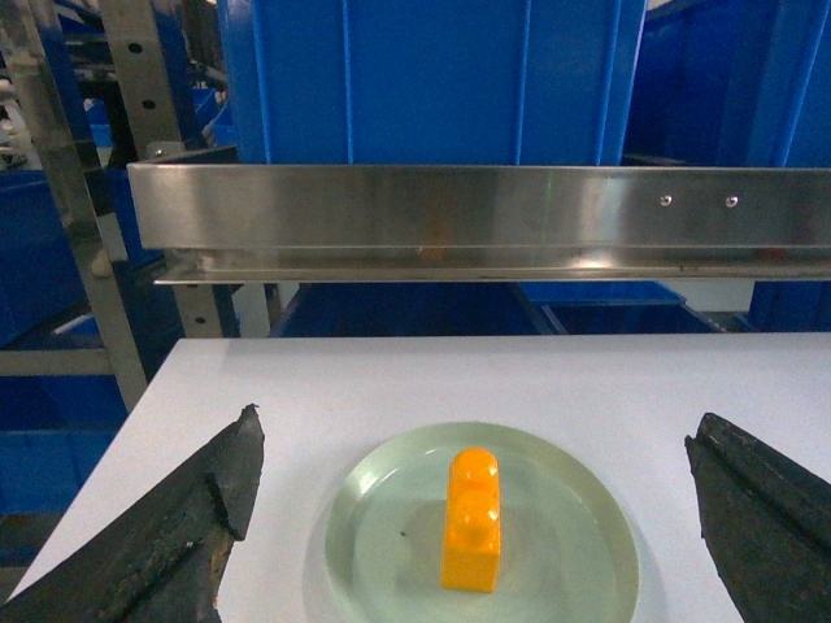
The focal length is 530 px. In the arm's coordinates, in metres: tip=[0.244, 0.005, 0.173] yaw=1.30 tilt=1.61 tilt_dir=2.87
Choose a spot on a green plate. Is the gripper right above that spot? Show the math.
Green plate: at (584, 571)
Where the gripper would land: below the picture
Offset right in the picture ≈ 0.087 m
Offset up in the picture ≈ 0.122 m
Picture right, in the arm's axes = (cos(yaw), sin(yaw)) = (cos(1.30), sin(1.30)) = (0.267, 0.964)
Picture up, in the arm's axes = (-sin(yaw), cos(yaw)) = (-0.964, 0.267)
Move = offset right · picture right + offset up · picture up = 0.087 · (0.267, 0.964) + 0.122 · (-0.964, 0.267) = (-0.094, 0.116) m
Goal = tip + move = (0.244, 0.005) + (-0.094, 0.116) = (0.150, 0.121) m
Distance to move = √((-0.094)² + 0.116²) = 0.149 m
Lined up (within 0.02 m)? 0.149 ≥ 0.02, so no
